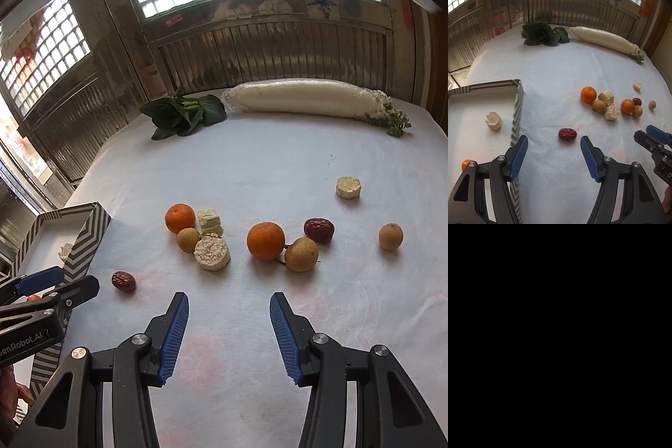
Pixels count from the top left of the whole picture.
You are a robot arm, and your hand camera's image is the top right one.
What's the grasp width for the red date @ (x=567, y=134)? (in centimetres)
2.0cm
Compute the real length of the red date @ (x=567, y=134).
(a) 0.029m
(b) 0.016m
a
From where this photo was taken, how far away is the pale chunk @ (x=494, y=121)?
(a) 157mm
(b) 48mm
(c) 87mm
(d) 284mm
a
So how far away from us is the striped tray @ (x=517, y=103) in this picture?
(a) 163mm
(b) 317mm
a
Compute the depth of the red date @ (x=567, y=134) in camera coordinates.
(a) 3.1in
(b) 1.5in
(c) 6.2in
c
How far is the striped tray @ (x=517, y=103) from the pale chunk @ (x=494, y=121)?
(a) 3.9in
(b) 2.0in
b
